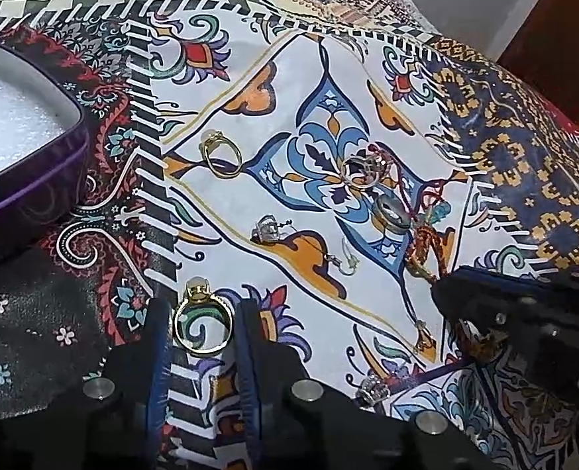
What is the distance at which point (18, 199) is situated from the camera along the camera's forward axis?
0.313ft

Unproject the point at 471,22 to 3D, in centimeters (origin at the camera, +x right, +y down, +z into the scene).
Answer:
(104.9, -110.2, 184.4)

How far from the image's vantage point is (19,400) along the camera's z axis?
0.08 meters

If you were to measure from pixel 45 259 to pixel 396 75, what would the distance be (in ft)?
0.76

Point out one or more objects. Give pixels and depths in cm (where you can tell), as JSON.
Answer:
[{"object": "gold ring", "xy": [202, 326]}, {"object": "patterned bedspread", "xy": [535, 154], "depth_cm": 23.9}, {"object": "small silver earring", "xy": [266, 228], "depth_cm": 15.7}]

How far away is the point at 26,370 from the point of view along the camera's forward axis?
0.292 feet

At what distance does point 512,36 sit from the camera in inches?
71.82

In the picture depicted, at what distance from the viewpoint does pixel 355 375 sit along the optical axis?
0.449 ft

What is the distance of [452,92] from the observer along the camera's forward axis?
0.913 feet

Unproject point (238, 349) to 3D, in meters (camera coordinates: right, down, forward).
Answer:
(-0.012, 0.030, 0.103)

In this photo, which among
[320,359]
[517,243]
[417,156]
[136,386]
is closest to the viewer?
[136,386]

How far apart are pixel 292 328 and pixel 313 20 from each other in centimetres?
20.0

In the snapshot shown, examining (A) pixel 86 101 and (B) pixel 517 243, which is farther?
(B) pixel 517 243

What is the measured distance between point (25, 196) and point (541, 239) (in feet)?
0.81

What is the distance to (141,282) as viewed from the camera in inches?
4.87

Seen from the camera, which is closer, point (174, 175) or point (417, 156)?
point (174, 175)

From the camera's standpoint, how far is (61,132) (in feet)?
0.37

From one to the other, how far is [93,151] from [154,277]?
0.06 meters
